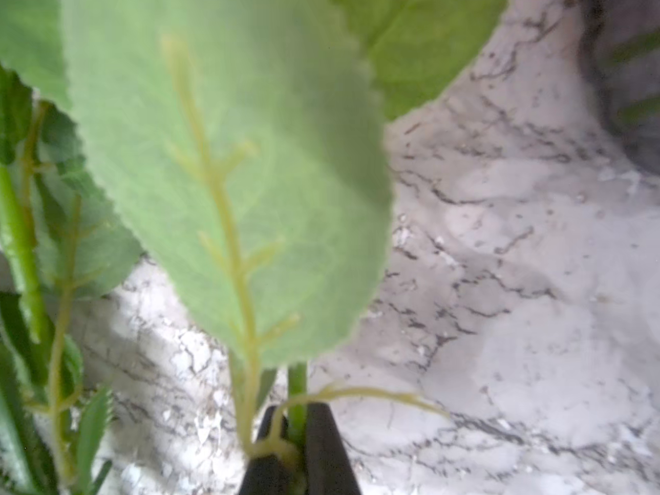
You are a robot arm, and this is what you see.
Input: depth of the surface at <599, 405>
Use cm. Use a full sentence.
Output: The depth at the surface at <599, 405> is 13.8 cm.
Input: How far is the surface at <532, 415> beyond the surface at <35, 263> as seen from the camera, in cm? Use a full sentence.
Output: The depth of the surface at <532, 415> minus the depth of the surface at <35, 263> comes out to 5.3 cm.
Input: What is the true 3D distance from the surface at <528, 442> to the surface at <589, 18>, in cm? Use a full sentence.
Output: The straight-line distance between the surface at <528, 442> and the surface at <589, 18> is 13.0 cm.
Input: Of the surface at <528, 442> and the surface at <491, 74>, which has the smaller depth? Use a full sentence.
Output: In the depth comparison of the surface at <528, 442> and the surface at <491, 74>, the closer one is the surface at <491, 74>.
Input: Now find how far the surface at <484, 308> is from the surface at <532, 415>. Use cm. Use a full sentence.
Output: Between the surface at <532, 415> and the surface at <484, 308>, the distance is 4.3 cm.
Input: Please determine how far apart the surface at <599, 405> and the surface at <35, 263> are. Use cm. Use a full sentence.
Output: As the crow flies, the surface at <599, 405> to the surface at <35, 263> is 18.6 cm.
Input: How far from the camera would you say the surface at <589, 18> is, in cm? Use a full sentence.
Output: The camera sees the surface at <589, 18> at a depth of 10.9 cm.
